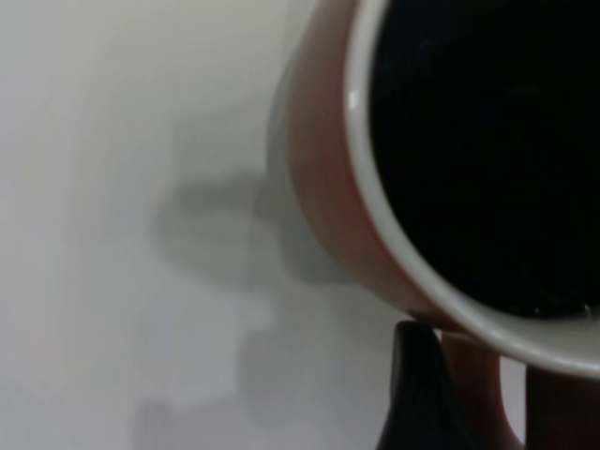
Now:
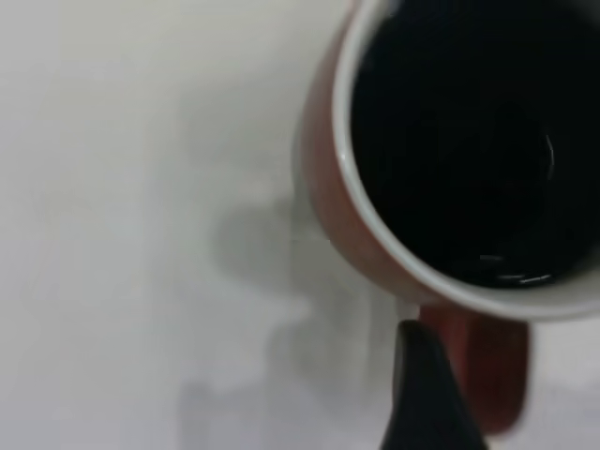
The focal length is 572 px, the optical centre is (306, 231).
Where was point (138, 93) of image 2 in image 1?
out of view
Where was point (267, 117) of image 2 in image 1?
out of view
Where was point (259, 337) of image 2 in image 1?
out of view
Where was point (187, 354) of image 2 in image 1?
out of view
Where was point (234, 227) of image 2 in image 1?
out of view
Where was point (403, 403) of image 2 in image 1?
on the gripper
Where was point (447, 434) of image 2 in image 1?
on the gripper
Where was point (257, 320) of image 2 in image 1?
out of view
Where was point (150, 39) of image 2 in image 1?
out of view
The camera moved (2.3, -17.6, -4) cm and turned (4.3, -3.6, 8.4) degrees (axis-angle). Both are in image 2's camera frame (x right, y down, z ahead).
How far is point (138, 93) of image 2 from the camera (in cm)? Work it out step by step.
Match in image 1: out of view, so can't triangulate
Estimated depth ≈ 22.1 cm
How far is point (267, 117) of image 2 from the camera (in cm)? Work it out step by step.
Match in image 1: out of view, so can't triangulate
Estimated depth ≈ 22.0 cm
